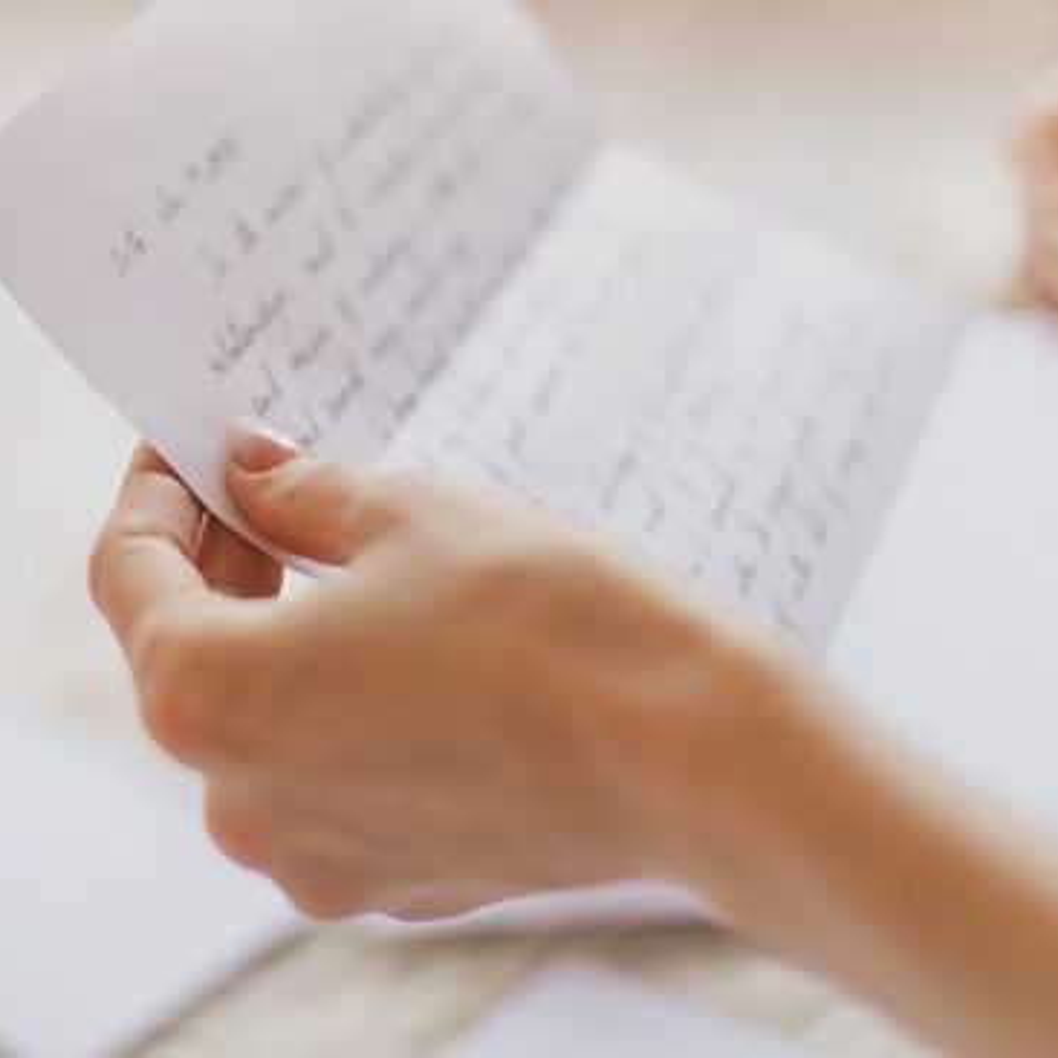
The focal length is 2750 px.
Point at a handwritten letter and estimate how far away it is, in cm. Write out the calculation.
Location: (698, 394)
Opposite edges: (478, 330), (912, 446)
Apparent size = sqrt((912 - 478)**2 + (446 - 330)**2) = 449 px
Physical size ~ 9.5 cm
Depth = focal length * physical size / apparent size = 2750 * 9.5 / 449 = 58.2 cm
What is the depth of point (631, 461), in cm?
54.8
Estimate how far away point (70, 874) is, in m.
0.628
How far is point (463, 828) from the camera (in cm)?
43.7
